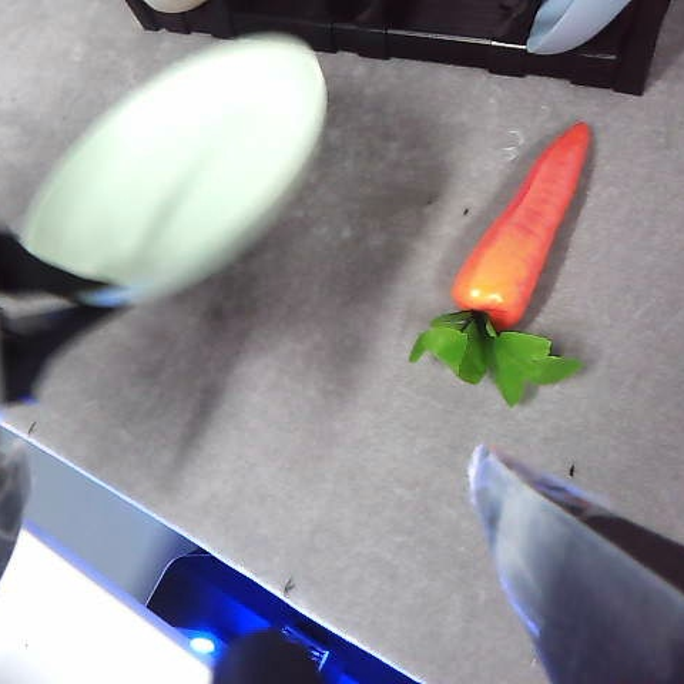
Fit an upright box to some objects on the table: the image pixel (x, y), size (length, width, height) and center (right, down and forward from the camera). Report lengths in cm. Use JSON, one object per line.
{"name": "orange toy carrot", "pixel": [493, 288], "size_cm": [16.7, 7.0, 4.5], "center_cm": [11.1, -4.6, 36.6]}

